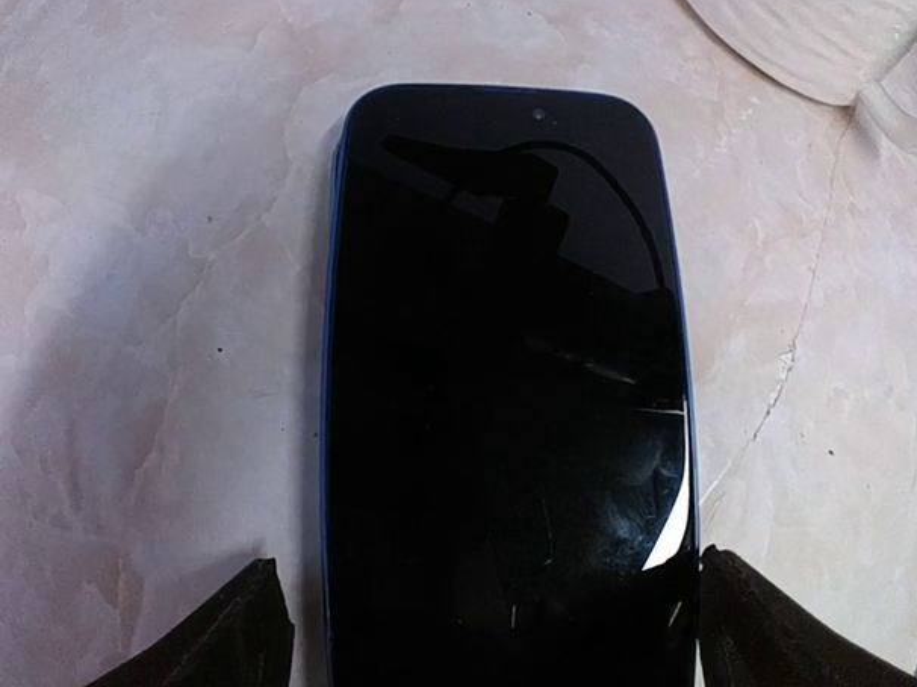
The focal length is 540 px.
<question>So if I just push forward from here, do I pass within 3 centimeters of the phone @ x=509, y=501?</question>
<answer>Yes</answer>
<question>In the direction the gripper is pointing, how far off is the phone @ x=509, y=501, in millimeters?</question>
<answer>Roughly 13 millimeters.</answer>
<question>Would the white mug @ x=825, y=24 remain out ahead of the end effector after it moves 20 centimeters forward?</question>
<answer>No</answer>
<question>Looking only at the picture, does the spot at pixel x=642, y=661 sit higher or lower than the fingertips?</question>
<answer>Lower.</answer>
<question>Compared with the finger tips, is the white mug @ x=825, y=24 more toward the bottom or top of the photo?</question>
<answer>Top.</answer>
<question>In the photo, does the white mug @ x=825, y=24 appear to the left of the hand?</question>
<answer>No</answer>
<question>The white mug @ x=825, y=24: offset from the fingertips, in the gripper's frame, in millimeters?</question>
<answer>Right: 109 millimeters, up: 117 millimeters, forward: 96 millimeters.</answer>
